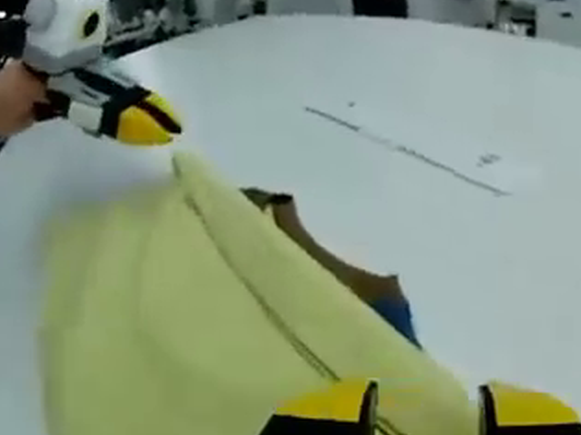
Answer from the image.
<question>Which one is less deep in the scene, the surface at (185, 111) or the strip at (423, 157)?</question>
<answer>The strip at (423, 157).</answer>
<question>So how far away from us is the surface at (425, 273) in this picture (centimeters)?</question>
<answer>About 20.5 cm from the camera.</answer>
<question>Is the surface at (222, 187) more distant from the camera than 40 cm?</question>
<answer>No.</answer>
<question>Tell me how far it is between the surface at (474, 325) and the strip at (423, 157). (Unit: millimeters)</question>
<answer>Close to 180 mm.</answer>
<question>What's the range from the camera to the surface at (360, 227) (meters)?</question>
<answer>Maybe 0.252 m.</answer>
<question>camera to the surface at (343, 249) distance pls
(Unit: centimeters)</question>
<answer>Estimated at 23.7 cm.</answer>
